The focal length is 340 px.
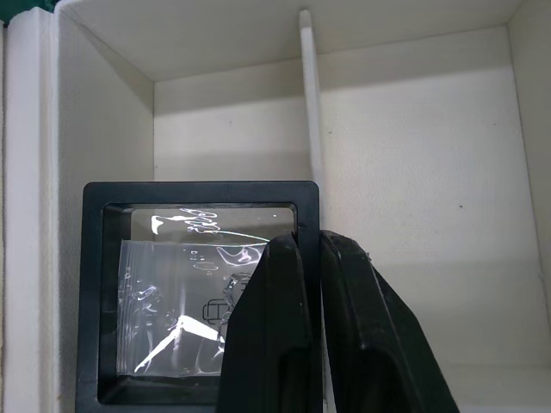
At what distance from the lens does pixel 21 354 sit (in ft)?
0.322

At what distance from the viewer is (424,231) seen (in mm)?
136

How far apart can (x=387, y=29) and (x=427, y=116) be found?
38 mm

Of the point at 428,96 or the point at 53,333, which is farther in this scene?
the point at 428,96

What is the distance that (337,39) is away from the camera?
0.136 metres

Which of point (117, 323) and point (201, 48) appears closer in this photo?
point (117, 323)

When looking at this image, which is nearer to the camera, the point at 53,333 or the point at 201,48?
the point at 53,333

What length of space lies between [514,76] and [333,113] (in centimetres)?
7.2

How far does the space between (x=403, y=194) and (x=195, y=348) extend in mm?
98

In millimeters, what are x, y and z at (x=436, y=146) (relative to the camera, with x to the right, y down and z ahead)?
(66, -25, 138)

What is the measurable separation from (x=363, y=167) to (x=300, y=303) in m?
0.091

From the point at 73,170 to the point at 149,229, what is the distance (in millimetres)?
33

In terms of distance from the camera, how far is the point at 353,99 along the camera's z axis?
0.477ft

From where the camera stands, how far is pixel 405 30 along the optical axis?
0.134 m

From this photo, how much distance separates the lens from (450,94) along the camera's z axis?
138 mm

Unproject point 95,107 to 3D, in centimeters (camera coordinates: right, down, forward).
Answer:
(-6.6, -3.6, 12.3)

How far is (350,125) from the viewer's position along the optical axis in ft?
0.477

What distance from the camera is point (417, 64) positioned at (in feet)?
0.463

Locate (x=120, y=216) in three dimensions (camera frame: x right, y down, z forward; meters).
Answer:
(-0.047, 0.003, 0.102)

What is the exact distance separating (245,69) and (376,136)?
6.6 centimetres

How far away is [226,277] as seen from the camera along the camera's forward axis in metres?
0.103
